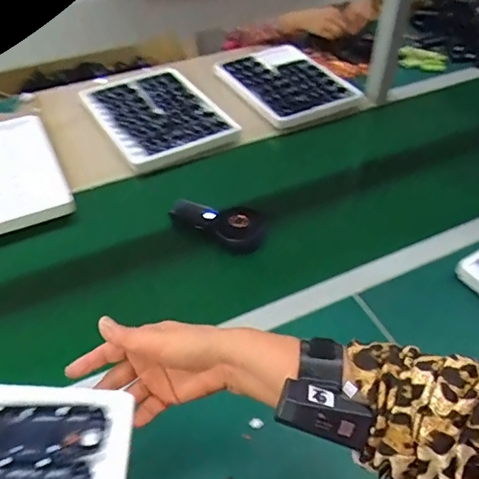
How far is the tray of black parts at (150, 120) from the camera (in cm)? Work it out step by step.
Edges: (79, 94), (239, 136)
True size ~ 36.9 cm
Size in the image = sqrt((239 - 79)**2 + (136 - 94)**2) = 165 px
Focal length ~ 490 px
Depth = focal length * true size / size in the image = 490 * 36.9 / 165 = 109.6 cm
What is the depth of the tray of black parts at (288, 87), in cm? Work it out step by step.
Edges: (214, 65), (363, 99)
True size ~ 35.9 cm
Size in the image = sqrt((363 - 214)**2 + (99 - 65)**2) = 153 px
Depth = focal length * true size / size in the image = 490 * 35.9 / 153 = 115.0 cm
